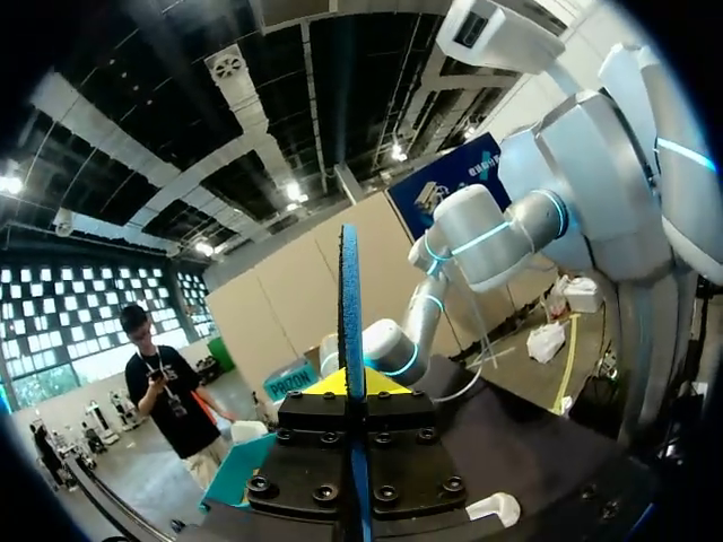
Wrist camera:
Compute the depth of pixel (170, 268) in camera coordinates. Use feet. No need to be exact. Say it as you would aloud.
twenty feet
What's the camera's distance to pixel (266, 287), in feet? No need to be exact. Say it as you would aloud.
eight feet
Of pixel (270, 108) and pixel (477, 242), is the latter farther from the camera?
no
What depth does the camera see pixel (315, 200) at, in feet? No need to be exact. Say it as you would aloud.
twenty-four feet
